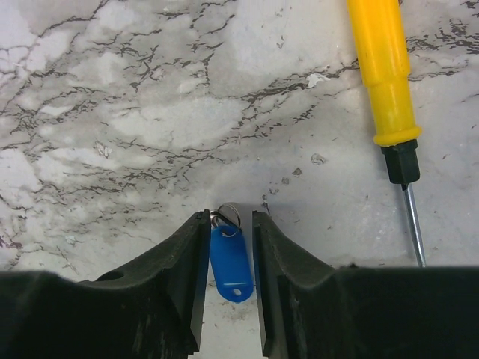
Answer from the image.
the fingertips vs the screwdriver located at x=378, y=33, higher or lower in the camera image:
Lower.
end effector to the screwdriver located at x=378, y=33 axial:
3.6 cm.
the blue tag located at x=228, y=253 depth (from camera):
16.3 cm.
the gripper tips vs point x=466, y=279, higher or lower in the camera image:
Higher.
